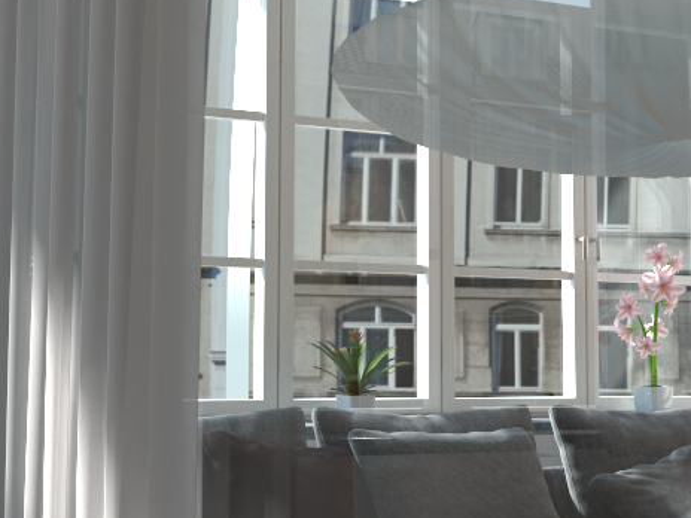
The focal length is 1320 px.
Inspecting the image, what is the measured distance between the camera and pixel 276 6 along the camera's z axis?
5.39ft

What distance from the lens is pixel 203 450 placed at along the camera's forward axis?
5.87 ft

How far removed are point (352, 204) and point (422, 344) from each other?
21cm

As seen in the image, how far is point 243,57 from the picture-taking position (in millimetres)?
1722

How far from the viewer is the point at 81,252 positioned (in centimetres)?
208

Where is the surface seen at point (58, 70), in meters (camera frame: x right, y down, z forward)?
(-0.45, -0.30, 2.04)

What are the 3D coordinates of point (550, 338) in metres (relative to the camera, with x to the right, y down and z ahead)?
(0.17, 0.07, 1.15)

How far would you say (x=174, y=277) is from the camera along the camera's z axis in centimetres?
162

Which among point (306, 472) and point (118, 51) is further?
point (118, 51)

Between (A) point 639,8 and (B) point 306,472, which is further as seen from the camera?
(B) point 306,472

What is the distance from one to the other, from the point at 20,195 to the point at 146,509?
793 mm

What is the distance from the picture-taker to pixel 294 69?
5.22 ft

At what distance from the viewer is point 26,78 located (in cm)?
222

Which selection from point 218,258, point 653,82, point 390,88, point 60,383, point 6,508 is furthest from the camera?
point 6,508

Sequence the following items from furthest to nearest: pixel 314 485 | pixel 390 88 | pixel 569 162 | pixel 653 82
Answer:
pixel 314 485
pixel 390 88
pixel 569 162
pixel 653 82

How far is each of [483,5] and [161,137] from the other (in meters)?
0.54

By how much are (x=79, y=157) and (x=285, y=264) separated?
2.09 feet

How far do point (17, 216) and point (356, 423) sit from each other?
99cm

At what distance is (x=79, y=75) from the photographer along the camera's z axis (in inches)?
82.7

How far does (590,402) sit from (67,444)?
3.63 feet

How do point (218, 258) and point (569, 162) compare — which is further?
point (218, 258)

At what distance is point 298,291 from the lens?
1.56m

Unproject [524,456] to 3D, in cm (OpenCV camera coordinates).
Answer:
(16, 17, 117)
